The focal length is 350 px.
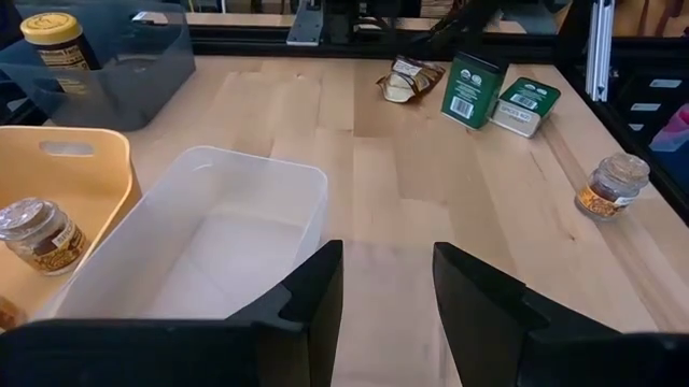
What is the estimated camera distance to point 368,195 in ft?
1.173

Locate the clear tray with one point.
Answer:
(215, 247)

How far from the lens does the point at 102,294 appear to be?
0.230 m

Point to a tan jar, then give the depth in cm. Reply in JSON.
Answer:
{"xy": [612, 185], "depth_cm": 31.5}

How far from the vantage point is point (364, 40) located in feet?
1.871

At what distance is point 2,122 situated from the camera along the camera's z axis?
1.338 ft

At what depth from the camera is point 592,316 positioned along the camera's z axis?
27.4 centimetres

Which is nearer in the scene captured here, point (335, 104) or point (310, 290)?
point (310, 290)

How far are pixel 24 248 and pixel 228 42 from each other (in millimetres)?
422

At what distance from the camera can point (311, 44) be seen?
0.547m

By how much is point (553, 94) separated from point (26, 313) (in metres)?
0.585

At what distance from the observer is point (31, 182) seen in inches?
12.47

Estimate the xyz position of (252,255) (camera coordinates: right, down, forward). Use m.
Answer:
(-0.083, 0.050, 0.303)

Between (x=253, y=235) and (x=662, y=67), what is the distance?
0.688 meters

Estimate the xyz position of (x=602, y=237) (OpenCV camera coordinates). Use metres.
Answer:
(0.242, 0.038, 0.327)

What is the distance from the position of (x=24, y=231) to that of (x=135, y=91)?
20.9cm

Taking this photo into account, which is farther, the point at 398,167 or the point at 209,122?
the point at 209,122

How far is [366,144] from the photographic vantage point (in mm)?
414

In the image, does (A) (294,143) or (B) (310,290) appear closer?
(B) (310,290)
